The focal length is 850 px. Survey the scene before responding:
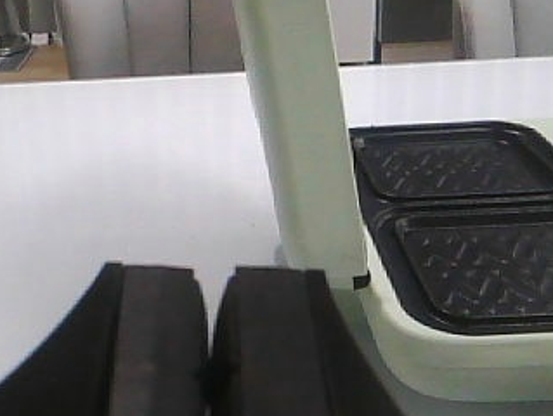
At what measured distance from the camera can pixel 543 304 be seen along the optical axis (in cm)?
40.1

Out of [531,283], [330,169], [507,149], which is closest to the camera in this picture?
[330,169]

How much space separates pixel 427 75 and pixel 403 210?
17.70 inches

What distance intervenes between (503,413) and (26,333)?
0.254 m

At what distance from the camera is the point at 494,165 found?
0.542m

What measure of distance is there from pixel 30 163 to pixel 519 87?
1.565ft

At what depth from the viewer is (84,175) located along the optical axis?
0.679 m

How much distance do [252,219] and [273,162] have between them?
10.64 inches

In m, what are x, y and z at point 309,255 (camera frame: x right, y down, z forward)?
(0.013, 0.019, 0.344)

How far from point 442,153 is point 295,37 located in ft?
0.917

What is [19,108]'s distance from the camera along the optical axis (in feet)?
2.729

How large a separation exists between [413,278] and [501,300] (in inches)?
1.62

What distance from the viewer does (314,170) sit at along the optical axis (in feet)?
1.072

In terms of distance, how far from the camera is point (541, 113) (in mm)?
785

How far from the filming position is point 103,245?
57.2 cm

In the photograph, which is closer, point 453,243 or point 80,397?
point 80,397

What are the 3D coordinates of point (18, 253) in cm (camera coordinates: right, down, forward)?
(-17.2, 3.1, 56.2)

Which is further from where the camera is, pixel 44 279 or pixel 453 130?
pixel 453 130

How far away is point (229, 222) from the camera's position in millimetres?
603

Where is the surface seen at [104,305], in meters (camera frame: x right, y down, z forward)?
(-0.022, 0.012, 0.107)

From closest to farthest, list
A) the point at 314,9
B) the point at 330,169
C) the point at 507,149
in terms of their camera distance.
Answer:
1. the point at 314,9
2. the point at 330,169
3. the point at 507,149

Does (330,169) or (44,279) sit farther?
(44,279)

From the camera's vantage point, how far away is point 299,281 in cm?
11.3
